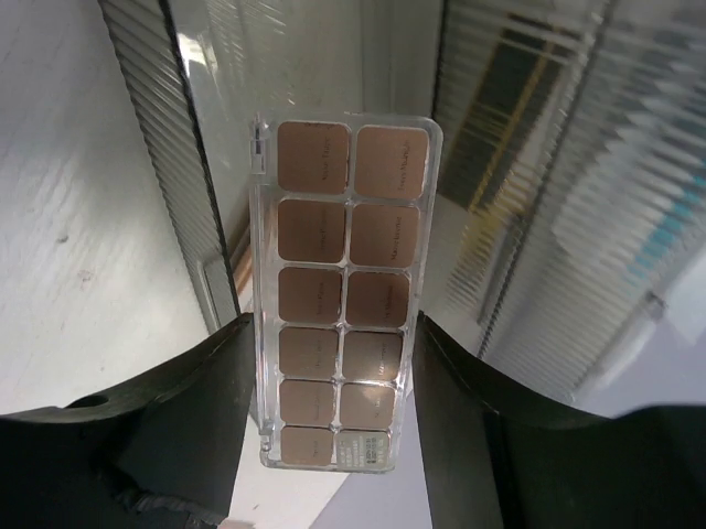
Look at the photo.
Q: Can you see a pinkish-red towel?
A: No.
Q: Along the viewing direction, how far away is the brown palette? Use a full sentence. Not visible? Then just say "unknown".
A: Looking through the camera, the brown palette is about 5.1 inches away.
